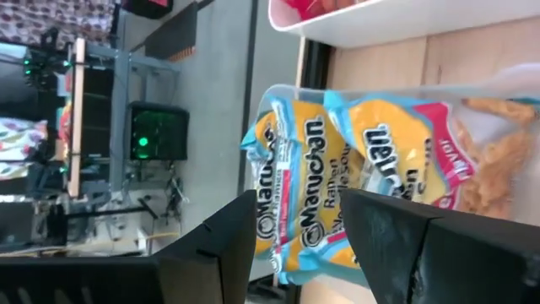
In this shot, the vertical image direction of the Maruchan noodle packet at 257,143 with respect to the white bin at 377,21 is down.
In this photo, the way the white bin at 377,21 must go, left or right, to reach the Maruchan noodle packet is left.
